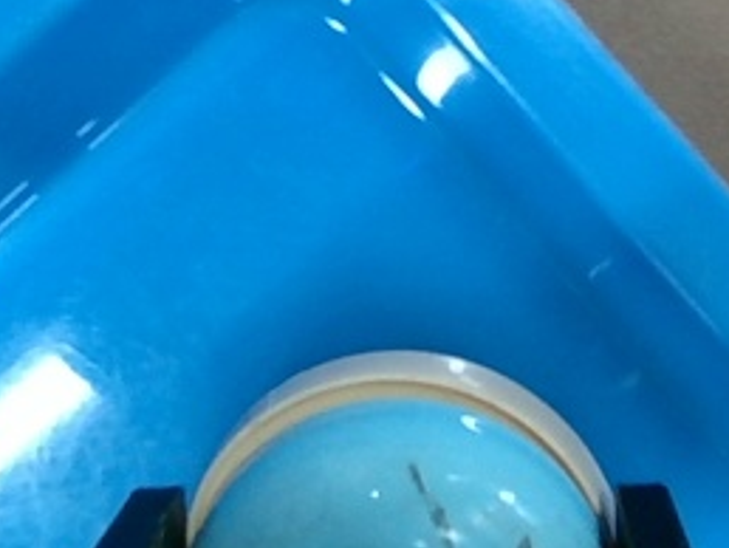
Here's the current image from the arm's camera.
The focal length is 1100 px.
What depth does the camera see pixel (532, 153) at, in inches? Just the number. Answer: 6.0
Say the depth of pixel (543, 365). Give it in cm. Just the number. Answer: 17.8
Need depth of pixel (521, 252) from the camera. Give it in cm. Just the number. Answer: 17.6
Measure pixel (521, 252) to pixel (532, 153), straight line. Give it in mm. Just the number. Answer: 27
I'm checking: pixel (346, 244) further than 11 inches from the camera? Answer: No.
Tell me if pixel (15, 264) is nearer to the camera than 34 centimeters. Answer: Yes.
